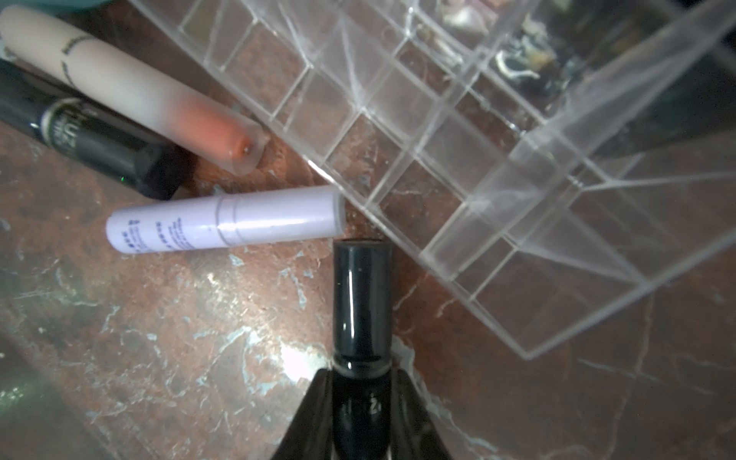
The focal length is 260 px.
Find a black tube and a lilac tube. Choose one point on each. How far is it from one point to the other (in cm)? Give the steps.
Black tube: pixel (91, 132), depth ~ 8.4 cm
Lilac tube: pixel (227, 223), depth ~ 8.6 cm
Difference in the image plane ~ 5.2 cm
Depth difference = 8.6 - 8.4 = 0.2 cm
Total distance = sqrt(difference in the image plane**2 + depth difference**2) = sqrt(5.2**2 + 0.2**2) = 5.2 cm
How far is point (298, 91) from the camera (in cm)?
9.2
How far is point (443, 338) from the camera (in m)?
0.10
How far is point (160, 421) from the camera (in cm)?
11.1
